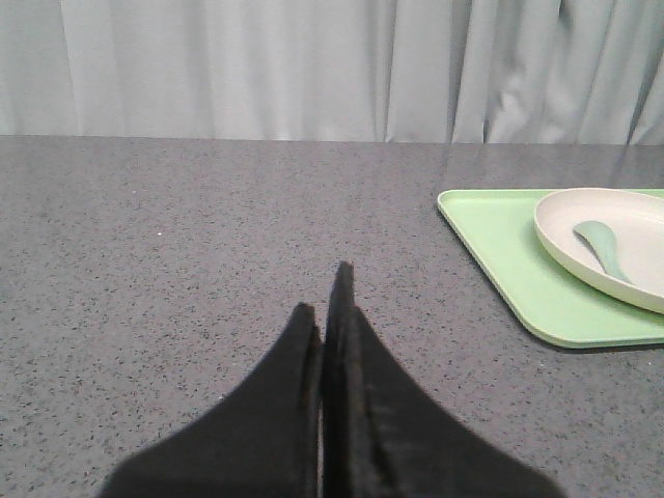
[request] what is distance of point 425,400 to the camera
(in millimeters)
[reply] Looks like 79 mm.
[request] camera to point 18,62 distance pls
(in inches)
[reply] Looks like 26.5 in.
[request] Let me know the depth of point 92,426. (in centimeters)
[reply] The camera is 30.7 cm from point 92,426.
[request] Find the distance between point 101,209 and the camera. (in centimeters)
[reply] Point 101,209 sits about 54.5 cm away.
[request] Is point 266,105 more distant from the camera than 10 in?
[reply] Yes.
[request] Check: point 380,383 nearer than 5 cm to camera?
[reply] No.
